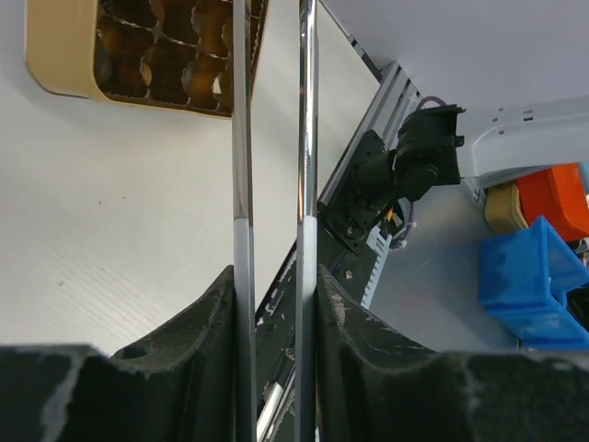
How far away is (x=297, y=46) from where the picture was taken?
54.5cm

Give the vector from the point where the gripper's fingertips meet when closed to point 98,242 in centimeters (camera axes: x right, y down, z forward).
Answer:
(-14.7, -0.2, 15.6)

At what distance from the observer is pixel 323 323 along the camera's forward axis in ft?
0.315

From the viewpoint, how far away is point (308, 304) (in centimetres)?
11.6

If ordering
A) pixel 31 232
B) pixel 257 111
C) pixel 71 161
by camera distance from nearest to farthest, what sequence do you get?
pixel 31 232, pixel 71 161, pixel 257 111

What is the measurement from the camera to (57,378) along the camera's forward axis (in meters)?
0.032

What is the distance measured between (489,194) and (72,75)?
2.542ft

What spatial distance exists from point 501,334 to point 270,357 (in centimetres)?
51.1

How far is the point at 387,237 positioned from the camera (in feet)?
1.845

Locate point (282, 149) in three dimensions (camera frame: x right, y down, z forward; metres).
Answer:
(-0.014, -0.084, 0.472)

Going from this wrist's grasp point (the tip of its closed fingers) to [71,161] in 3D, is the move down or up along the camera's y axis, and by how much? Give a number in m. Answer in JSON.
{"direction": "up", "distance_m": 0.066}

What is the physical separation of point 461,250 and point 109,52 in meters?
0.612

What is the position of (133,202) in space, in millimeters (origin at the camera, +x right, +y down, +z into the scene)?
(-137, -16, 333)

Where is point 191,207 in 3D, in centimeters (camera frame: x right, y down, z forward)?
(-9.6, -1.3, 37.0)

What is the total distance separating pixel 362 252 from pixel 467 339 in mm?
265

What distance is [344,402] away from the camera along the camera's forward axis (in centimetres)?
6.5

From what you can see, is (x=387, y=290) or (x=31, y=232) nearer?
(x=31, y=232)

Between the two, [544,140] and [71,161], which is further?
[544,140]

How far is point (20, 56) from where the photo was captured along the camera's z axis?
11.91 inches

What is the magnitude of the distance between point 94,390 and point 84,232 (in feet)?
0.991

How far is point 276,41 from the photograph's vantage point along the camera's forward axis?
0.518 metres

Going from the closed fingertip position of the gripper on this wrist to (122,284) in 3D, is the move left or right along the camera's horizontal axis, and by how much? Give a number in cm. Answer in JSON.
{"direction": "left", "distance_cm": 12.9}

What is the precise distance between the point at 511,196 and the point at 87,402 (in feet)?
2.837

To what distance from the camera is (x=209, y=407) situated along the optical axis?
7.0 centimetres

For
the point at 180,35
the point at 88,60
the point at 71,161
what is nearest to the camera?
the point at 88,60

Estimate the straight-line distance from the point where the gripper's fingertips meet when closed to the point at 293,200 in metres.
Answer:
0.315

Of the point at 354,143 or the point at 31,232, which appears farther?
the point at 354,143
